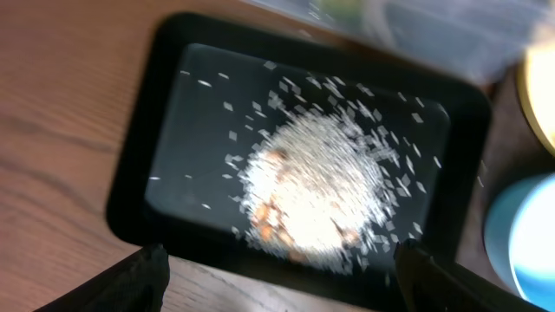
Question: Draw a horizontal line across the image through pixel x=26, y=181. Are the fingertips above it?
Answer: no

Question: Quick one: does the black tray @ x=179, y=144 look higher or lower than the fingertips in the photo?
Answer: higher

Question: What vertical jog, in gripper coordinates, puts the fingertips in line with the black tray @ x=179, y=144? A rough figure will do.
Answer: 31 millimeters down

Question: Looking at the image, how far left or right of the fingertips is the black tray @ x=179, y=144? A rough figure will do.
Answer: 91 millimeters left

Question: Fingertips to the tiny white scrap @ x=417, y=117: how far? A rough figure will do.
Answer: 210 millimeters

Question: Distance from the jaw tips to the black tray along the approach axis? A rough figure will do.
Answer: 165 millimeters

